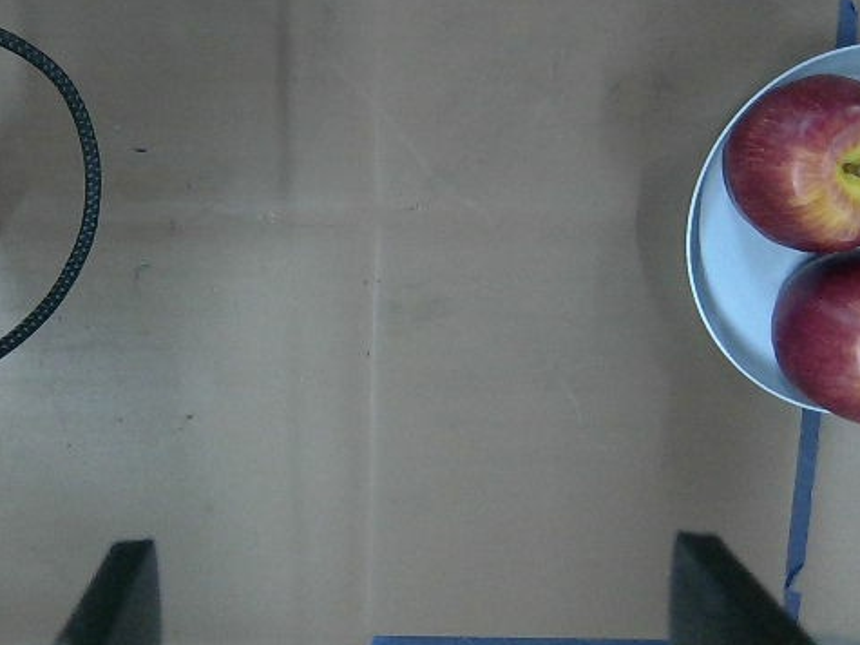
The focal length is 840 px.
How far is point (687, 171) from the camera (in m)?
0.42
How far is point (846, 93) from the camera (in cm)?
35.9
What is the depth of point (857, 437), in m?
0.44
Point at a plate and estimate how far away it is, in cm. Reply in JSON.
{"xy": [735, 267], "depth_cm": 42.1}
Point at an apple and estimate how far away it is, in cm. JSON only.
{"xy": [824, 154], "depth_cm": 35.3}
